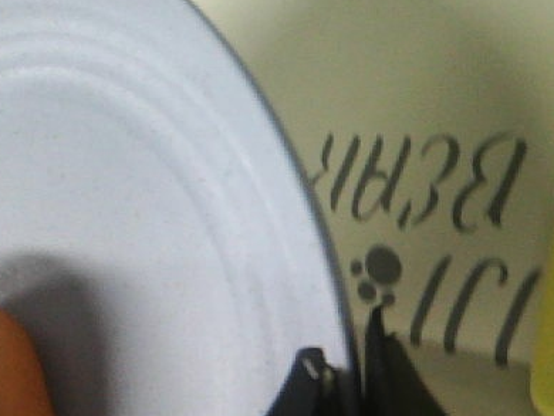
Comparing the spot at (473, 209) with the spot at (47, 269), the object at greater depth is the spot at (473, 209).
Comparing the spot at (537, 367) with the spot at (391, 190), the object at greater depth is the spot at (391, 190).
Comparing the spot at (23, 291) with the spot at (303, 139), the object at greater depth is the spot at (303, 139).
Looking through the camera, the spot at (192, 137) is about 0.15 meters away.
The distance of the spot at (473, 209) from the spot at (391, 190) is about 0.03 meters.
